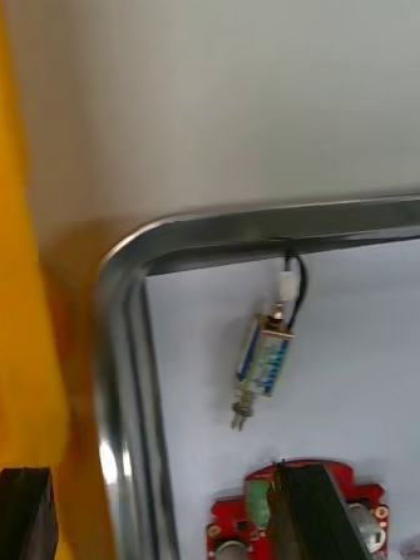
[request] Please determine how far apart the spot at pixel 379,53 and the metal tray near 117,363 are.
[reply] It comes to 15.2 centimeters.
[request] Are the camera and the spot at pixel 122,274 separated by more than 12 centimeters? Yes or no?
[reply] Yes.
[request] Which has the larger depth value, the spot at pixel 158,0 or the spot at pixel 262,290?
[reply] The more distant is the spot at pixel 262,290.
[request] Where along the depth axis is the spot at pixel 379,53, counting from the camera?
[reply] Around 18.6 centimeters.
[request] How far from the camera would you say the metal tray near 117,363 is?
[reply] Estimated at 18.2 centimeters.
[request] What's the length of the vector from the spot at pixel 414,192 to the spot at pixel 158,0?
[reply] They're about 12.6 centimeters apart.
